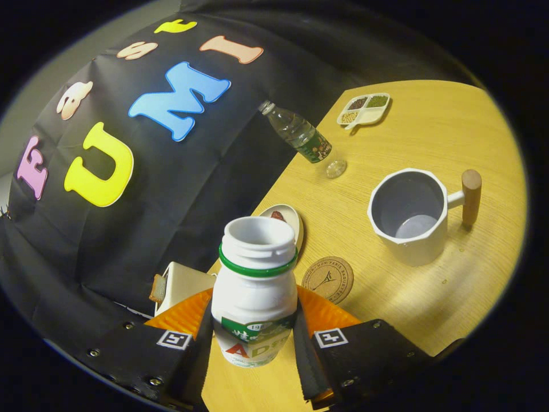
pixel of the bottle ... (255, 292)
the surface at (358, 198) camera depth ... 0.350 m
